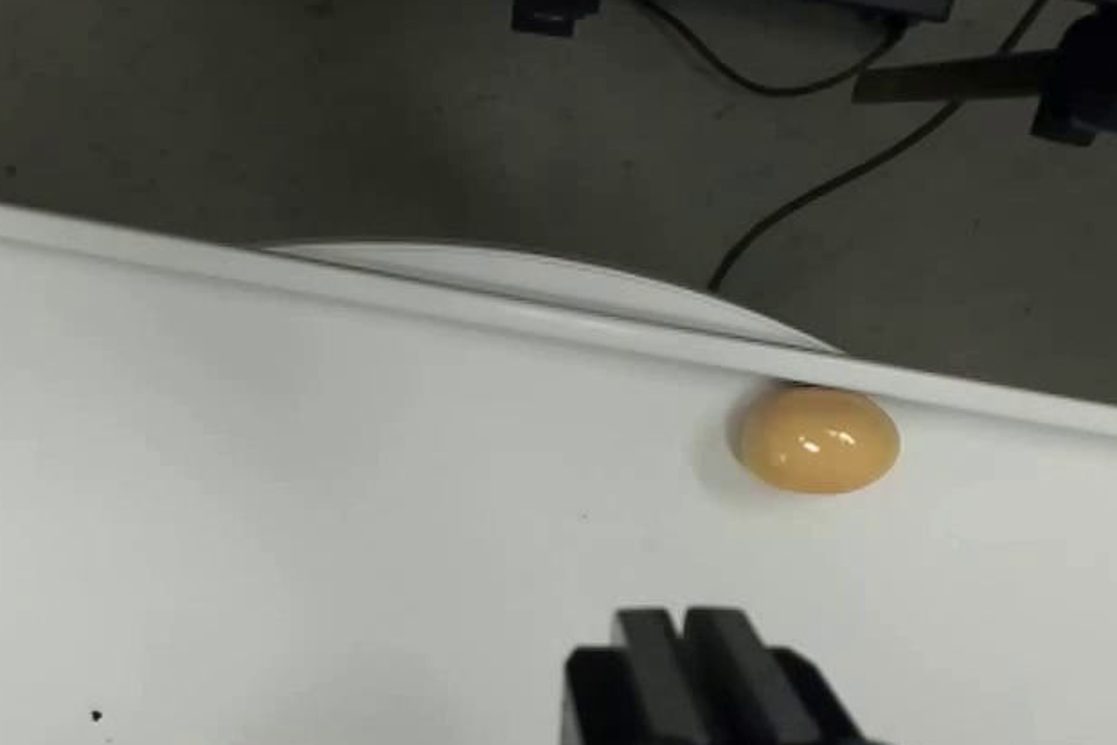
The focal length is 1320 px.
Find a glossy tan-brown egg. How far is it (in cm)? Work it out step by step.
Location: (821, 432)
Opposite edges: (738, 440), (898, 440)
Size in the image = 898 - 738 = 160 px
Physical size ≈ 6.5 cm
Depth = focal length · physical size / size in the image = 1320 · 6.5 / 160 = 53.6 cm
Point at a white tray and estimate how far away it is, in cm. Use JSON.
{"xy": [238, 501], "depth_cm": 59.5}
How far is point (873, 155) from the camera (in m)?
1.331
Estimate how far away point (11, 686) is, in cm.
63.0
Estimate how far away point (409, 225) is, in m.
1.363
